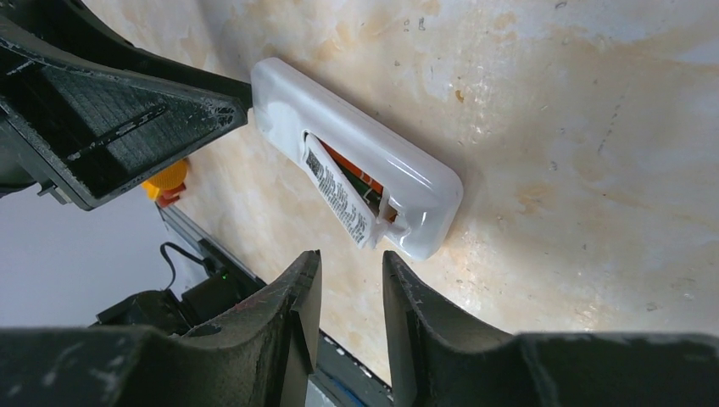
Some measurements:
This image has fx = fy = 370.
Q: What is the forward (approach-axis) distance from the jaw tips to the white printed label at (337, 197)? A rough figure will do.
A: The forward offset of the white printed label at (337, 197) from the gripper's fingertips along the gripper's axis is 3cm.
